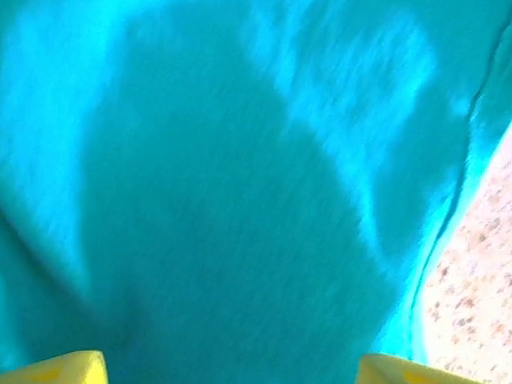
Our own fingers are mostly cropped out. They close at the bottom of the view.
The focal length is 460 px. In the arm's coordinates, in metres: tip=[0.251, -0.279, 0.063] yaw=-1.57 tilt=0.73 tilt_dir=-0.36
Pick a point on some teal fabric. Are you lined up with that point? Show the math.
Teal fabric: at (185, 149)
Spot straight below the gripper: (183, 352)
Gap right in the image: about 0.000 m
Gap up in the image: about 0.063 m
Image right, in the arm's axes = (cos(yaw), sin(yaw)) = (cos(-1.57), sin(-1.57)) = (0.001, -1.000)
Image up, in the arm's axes = (-sin(yaw), cos(yaw)) = (1.000, 0.001)
Move = gap right * image right + gap up * image up = 0.000 * (0.001, -1.000) + 0.063 * (1.000, 0.001) = (0.063, 0.000) m
Goal = tip + move = (0.251, -0.279) + (0.063, 0.000) = (0.314, -0.279) m
Length of the move = sqrt(0.063^2 + 0.000^2) = 0.063 m
Lined up (within 0.02 m)? 0.063 >= 0.02, so no
